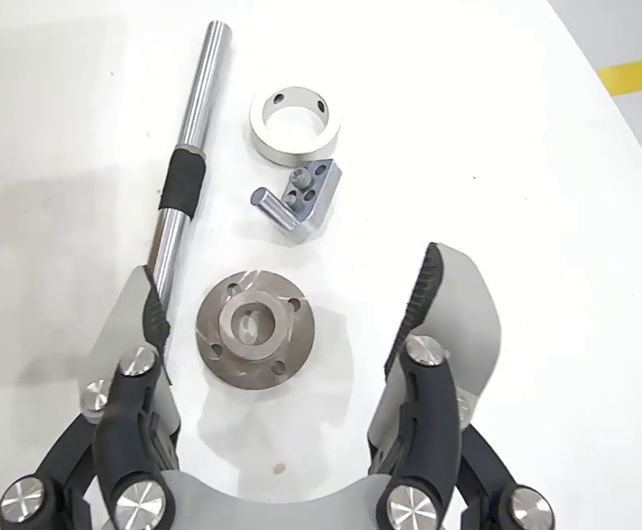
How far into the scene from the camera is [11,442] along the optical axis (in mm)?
154

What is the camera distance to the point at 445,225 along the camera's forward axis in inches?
8.00

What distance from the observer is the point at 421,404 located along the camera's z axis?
0.07 m

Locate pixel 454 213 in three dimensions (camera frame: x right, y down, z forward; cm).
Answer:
(7.0, -2.8, 20.5)

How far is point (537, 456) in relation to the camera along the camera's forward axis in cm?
17.5

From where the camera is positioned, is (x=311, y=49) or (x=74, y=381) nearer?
(x=74, y=381)

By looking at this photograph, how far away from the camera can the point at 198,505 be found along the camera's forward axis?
0.06m

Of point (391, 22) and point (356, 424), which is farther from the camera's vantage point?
point (391, 22)

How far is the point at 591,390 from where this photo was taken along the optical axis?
0.19 metres

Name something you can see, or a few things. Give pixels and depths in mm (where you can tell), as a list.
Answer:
- silver ring [294,127]
- pin [275,210]: 167 mm
- black band [187,168]
- round flange [253,327]: 171 mm

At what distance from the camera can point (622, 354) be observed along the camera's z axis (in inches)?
7.57

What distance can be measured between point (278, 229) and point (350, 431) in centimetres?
10.4

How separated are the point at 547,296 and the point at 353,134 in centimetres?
13.6

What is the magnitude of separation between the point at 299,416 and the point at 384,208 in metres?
0.11

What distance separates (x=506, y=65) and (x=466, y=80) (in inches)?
1.29

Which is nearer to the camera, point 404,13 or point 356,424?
point 356,424

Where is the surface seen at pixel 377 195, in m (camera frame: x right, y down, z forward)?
(0.028, -0.038, 0.204)

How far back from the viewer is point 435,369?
0.08 m
